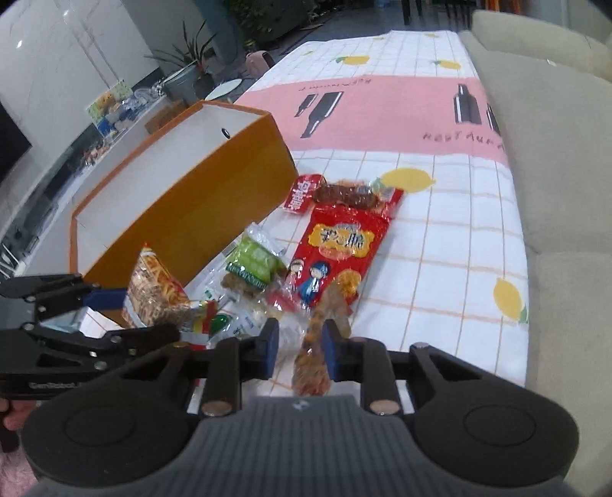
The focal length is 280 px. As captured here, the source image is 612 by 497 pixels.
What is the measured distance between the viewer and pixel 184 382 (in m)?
0.072

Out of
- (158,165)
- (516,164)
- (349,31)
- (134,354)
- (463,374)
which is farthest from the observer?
(349,31)

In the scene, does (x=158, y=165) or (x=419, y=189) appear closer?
(x=419, y=189)

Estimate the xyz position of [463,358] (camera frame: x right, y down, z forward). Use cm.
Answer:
(13.4, 8.3, 20.0)

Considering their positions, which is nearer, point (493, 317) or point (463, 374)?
point (463, 374)

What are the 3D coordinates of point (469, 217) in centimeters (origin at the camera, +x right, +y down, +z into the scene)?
(18.0, -4.4, 26.8)

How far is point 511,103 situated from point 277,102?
0.491 m

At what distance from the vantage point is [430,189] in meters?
0.307

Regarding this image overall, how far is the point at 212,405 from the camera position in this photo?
5.8 cm

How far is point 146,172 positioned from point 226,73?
249.6 cm

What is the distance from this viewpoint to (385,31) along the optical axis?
6.740 ft

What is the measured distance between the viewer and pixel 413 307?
0.789 ft

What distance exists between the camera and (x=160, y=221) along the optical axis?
26.7cm

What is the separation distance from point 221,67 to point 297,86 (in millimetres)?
2365

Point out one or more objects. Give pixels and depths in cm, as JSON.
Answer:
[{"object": "green packet", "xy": [254, 262], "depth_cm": 27.1}]

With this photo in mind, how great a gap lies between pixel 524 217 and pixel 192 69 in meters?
1.915

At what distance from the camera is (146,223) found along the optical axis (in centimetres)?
25.7

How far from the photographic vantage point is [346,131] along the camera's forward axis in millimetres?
423
